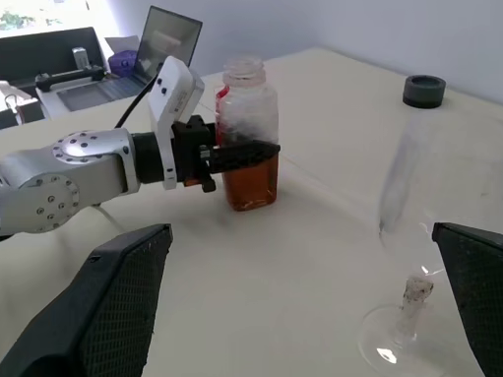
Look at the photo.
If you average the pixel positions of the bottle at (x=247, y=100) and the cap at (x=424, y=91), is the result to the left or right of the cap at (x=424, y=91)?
left
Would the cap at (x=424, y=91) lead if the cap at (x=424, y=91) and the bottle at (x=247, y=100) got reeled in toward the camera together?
no
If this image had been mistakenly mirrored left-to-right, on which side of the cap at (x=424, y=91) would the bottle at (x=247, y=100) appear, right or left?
right
